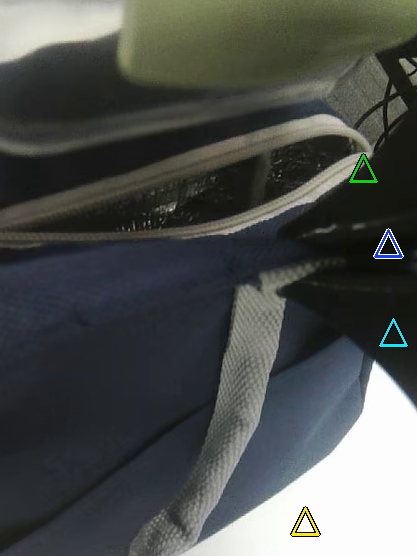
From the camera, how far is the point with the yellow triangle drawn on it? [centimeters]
28.6 centimetres
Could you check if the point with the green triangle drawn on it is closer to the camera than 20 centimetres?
yes
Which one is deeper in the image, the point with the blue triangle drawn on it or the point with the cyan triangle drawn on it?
the point with the blue triangle drawn on it
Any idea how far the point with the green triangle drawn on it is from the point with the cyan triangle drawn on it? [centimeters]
2.9 centimetres
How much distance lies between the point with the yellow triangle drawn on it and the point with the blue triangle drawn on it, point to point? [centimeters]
24.8 centimetres
